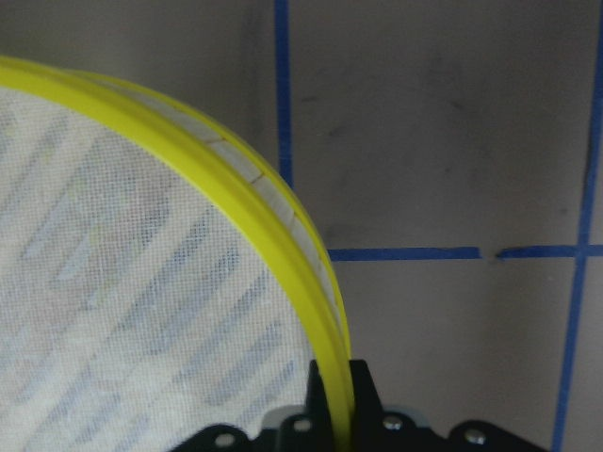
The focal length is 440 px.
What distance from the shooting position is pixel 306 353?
145 millimetres

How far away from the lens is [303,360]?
0.146 metres

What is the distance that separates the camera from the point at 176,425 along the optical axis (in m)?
0.156

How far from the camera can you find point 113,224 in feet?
0.459

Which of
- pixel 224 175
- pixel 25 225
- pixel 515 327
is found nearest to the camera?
pixel 224 175

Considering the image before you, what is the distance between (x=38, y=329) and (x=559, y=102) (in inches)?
13.90

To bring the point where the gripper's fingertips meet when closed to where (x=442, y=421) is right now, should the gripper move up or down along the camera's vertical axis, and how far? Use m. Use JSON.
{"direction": "down", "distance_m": 0.113}

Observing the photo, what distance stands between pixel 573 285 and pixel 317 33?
285mm

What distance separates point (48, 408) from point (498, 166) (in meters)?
0.317

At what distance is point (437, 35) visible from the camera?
1.021 feet

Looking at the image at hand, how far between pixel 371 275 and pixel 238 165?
24.9 centimetres

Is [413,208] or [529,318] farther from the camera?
[529,318]

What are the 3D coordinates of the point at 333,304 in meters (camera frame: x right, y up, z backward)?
(0.007, -0.023, -0.122)

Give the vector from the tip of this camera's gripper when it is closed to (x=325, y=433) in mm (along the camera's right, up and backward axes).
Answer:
(-6, 7, 51)

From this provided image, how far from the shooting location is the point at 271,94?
317mm

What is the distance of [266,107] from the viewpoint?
1.047 feet

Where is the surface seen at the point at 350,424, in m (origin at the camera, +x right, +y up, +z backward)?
(0.012, -0.057, -0.122)

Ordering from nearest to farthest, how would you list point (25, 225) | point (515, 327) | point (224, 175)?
point (224, 175) < point (25, 225) < point (515, 327)

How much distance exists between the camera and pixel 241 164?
12.2 cm

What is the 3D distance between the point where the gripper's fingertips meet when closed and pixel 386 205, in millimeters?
199

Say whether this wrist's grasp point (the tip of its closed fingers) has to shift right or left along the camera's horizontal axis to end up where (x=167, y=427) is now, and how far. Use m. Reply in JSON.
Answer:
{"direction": "left", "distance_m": 0.061}

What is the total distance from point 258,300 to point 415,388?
0.910 feet

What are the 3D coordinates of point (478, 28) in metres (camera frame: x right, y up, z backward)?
(0.122, 0.139, -0.311)

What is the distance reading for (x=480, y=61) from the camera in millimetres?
315

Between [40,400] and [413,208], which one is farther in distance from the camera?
[413,208]

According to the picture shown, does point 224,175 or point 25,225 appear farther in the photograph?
point 25,225

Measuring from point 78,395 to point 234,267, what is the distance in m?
0.076
